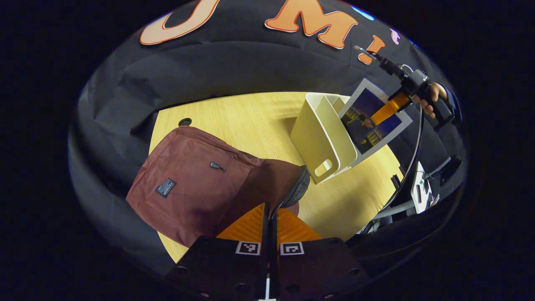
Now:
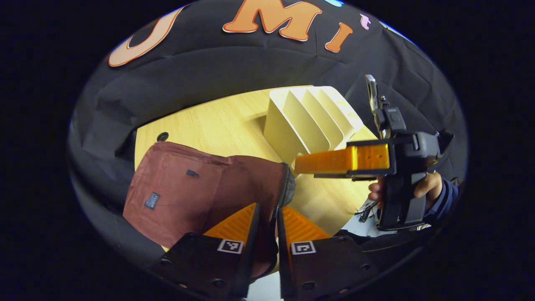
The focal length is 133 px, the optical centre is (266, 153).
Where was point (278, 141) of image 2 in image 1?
[305, 144]
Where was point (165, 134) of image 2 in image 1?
[188, 120]
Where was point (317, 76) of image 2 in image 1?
[345, 86]
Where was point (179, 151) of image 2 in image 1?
[204, 140]
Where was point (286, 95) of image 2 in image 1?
[320, 100]
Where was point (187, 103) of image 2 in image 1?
[216, 93]
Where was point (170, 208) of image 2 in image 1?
[184, 198]
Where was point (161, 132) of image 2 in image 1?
[184, 117]
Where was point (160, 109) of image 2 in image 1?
[186, 95]
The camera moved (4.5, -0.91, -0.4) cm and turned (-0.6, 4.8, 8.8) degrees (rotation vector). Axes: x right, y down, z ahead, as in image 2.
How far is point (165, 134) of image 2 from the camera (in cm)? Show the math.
In image 1: (188, 120)
Lens distortion: too large to triangulate
Depth ≈ 43.1 cm
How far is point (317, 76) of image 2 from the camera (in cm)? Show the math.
In image 1: (345, 86)
Lens distortion: too large to triangulate
Depth ≈ 69.5 cm
